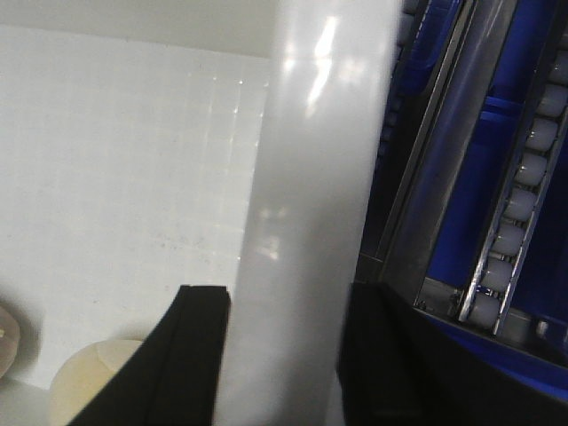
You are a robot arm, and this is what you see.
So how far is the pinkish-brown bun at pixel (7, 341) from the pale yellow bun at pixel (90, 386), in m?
0.087 m
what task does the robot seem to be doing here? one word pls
Picking
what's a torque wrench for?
It tightens a bolt or nut to a set torque.
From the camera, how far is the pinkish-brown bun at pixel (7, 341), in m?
0.300 m
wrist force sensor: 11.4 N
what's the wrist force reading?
11.4 N
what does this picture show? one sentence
A close-up from a gripper camera, with a blurry pale object in front, rounded bun-like items on a white surface to the left, and roller rails over blue plastic to the right.
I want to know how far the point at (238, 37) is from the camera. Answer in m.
0.256 m
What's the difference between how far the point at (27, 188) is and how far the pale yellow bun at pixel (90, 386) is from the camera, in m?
0.072 m
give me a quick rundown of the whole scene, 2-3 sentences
Two dark gripper fingers reach in from the bottom edge, with a blurry pale grey object between them, close to the camera. On the left is a white surface with a couple of rounded, bun-like items near the bottom corner. On the right are metal rails with rows of small rollers and blue plastic behind them.
